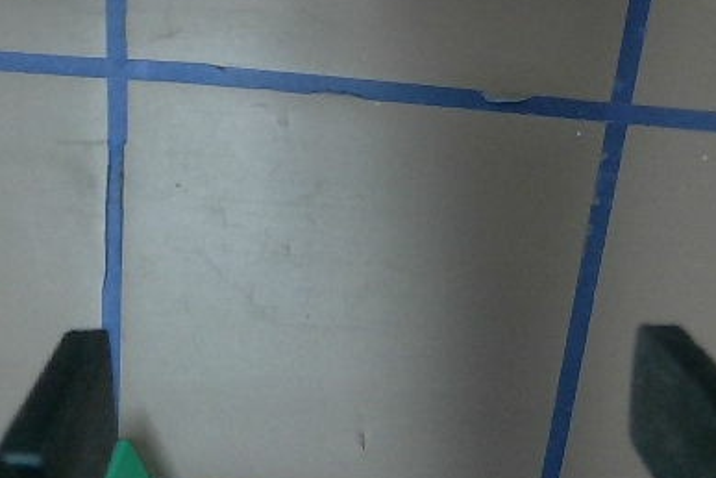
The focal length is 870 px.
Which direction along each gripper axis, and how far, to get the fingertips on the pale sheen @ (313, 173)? left 0.6 in, down 1.6 in, forward 10.9 in
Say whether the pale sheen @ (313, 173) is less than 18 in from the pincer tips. yes
